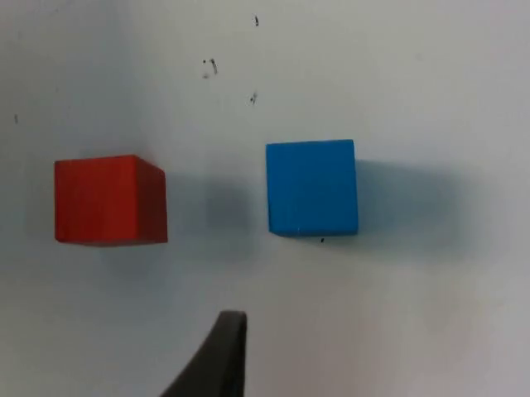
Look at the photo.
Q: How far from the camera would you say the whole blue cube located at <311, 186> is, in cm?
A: Roughly 27.6 centimeters.
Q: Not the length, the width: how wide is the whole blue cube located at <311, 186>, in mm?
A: Roughly 48 millimeters.
